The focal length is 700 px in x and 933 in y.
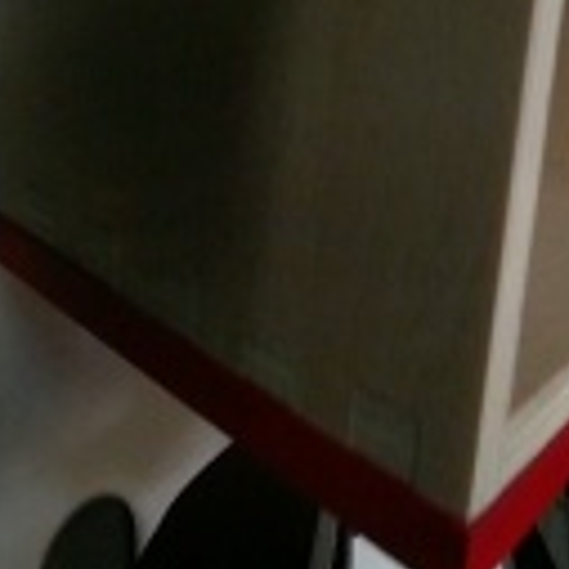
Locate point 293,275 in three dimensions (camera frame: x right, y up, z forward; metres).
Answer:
(0.001, 0.001, 0.071)

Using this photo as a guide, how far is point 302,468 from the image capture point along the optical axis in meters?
0.074

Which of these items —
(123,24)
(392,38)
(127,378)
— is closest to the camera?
(392,38)

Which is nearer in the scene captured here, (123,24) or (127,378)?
(123,24)

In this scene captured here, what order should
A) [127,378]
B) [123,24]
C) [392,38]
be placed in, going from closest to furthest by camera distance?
[392,38]
[123,24]
[127,378]

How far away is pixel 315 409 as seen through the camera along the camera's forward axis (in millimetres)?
71

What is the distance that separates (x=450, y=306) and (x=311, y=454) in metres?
0.022

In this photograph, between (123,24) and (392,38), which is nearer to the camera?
(392,38)

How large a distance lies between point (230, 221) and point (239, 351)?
11mm

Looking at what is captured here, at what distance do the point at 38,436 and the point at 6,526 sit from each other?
0.013 m

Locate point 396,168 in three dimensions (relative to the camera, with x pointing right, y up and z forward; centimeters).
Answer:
(1.0, 0.7, 5.9)

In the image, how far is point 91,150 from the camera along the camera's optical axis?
101 millimetres

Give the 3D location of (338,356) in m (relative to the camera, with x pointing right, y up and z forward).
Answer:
(0.005, -0.005, 0.067)

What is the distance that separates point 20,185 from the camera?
0.119 metres

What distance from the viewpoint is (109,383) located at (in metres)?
0.152

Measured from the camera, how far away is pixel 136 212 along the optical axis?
0.094 m

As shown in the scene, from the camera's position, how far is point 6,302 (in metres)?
0.134

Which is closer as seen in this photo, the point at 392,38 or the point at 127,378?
the point at 392,38

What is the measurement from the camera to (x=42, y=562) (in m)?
0.149

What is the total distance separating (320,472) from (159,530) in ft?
0.074

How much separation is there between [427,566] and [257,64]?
40 mm

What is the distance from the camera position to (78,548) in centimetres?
15.4
